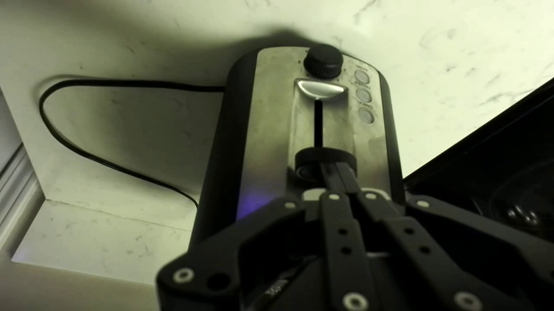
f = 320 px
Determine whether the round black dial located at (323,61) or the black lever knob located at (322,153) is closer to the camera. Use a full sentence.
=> Out of the round black dial located at (323,61) and the black lever knob located at (322,153), closest to the camera is the black lever knob.
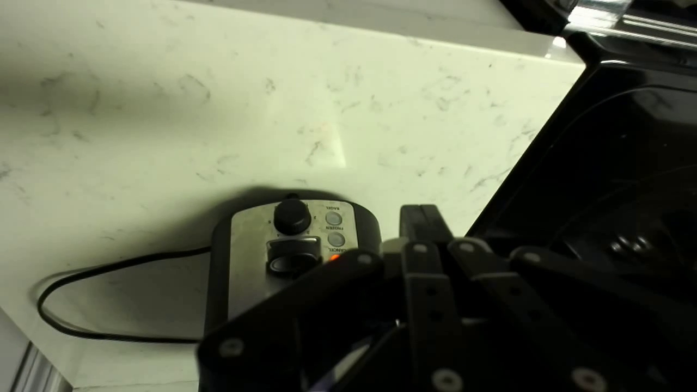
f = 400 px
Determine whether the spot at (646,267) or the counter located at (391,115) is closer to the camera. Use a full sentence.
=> Out of the spot at (646,267) and the counter located at (391,115), closest to the camera is the counter located at (391,115).
